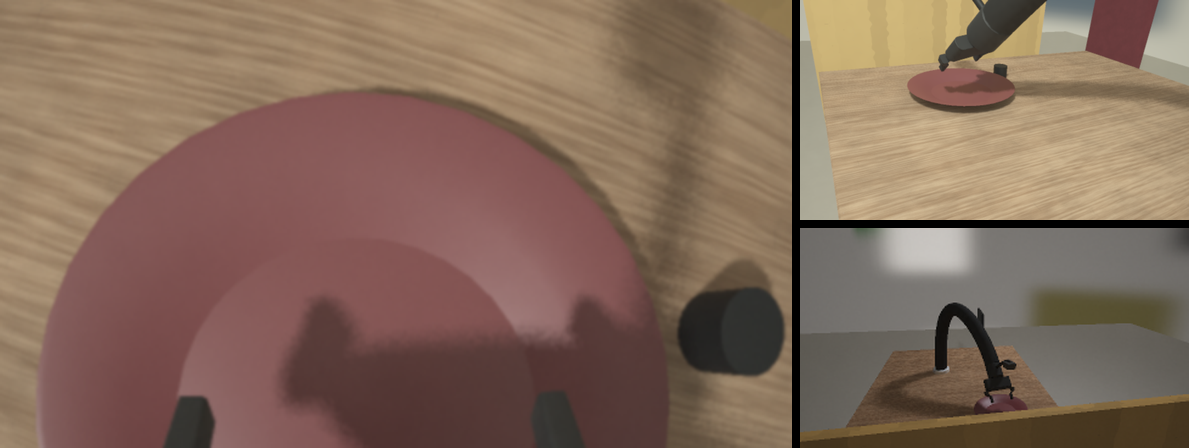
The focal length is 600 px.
Looking at this photo, what's the depth of the plate at x=353, y=346?

20.3 centimeters.

how far away is the spot at pixel x=262, y=381 from the camera in this shot

19.7 centimeters.

Give me the range from the camera to the cap at x=732, y=332.

19.4 centimeters.

For this image, determine the depth of the spot at pixel x=308, y=173.

20.3 centimeters.

Determine whether the spot at pixel x=344, y=2 or the spot at pixel x=246, y=431 is closer to the camera.

The spot at pixel x=246, y=431.

